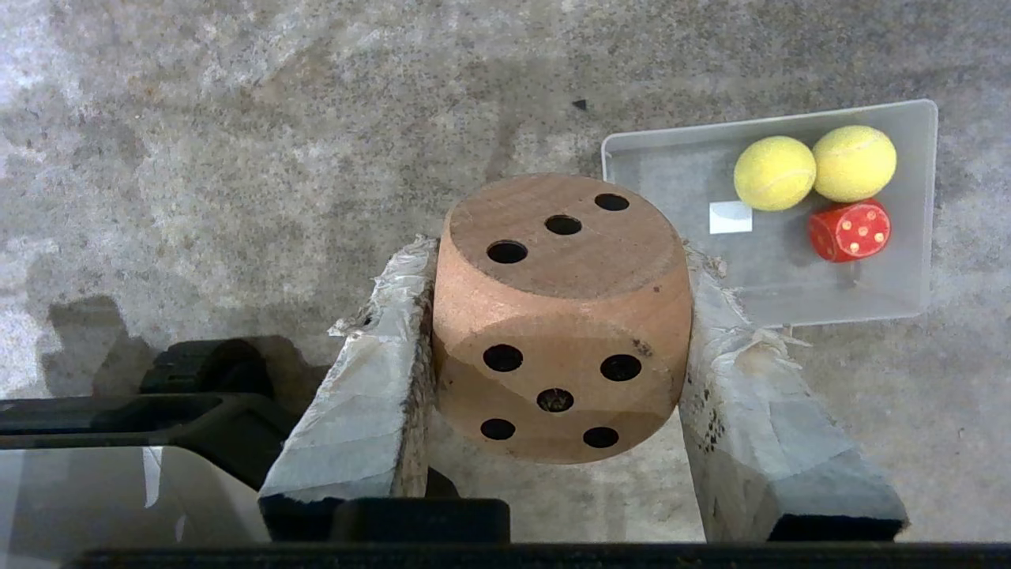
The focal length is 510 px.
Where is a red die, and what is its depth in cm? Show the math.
Pixel: (849, 231)
Opposite edges: (845, 205), (855, 260)
Span in the image = √((855 − 845)² + (260 − 205)²) = 56 px
Real span ≈ 5.0 cm
Distance = focal length × real span ÷ span in the image = 510 × 5.0 ÷ 56 = 45.5 cm
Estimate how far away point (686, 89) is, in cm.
47.8
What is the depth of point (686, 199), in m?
0.491
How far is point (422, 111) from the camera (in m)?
0.500
